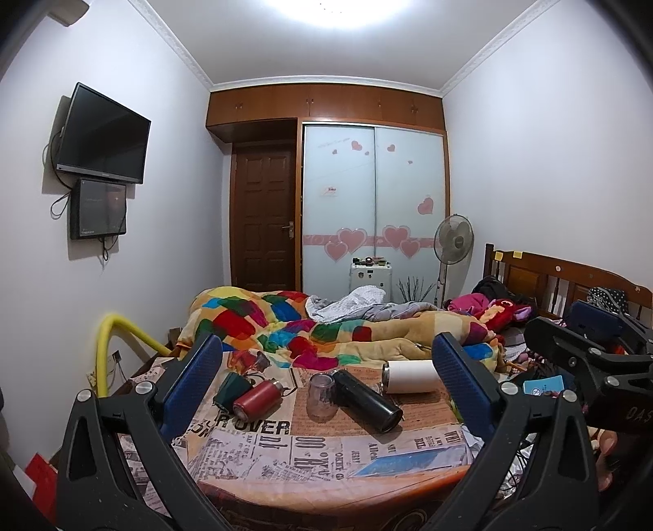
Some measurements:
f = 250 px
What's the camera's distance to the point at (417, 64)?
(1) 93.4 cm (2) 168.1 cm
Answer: 2
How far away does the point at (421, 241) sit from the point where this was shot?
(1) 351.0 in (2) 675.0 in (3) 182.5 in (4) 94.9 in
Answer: 4
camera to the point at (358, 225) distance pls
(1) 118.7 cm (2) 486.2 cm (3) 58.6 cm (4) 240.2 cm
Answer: 4
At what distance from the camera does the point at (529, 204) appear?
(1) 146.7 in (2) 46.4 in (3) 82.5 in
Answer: 2
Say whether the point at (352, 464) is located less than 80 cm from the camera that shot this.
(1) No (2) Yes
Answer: 2
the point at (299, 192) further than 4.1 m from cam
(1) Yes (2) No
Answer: 2
